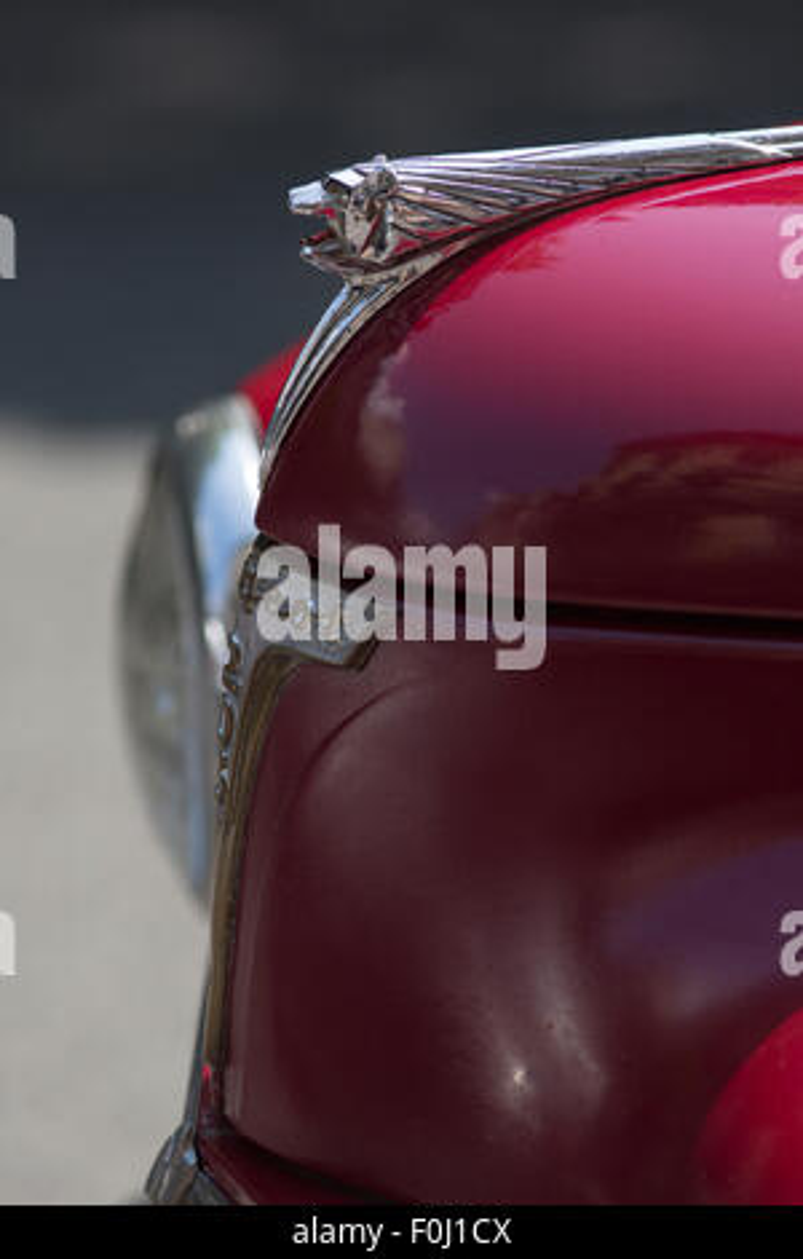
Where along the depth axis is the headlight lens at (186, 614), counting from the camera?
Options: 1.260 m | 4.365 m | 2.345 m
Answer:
1.260 m
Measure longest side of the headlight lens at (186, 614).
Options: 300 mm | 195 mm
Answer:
195 mm
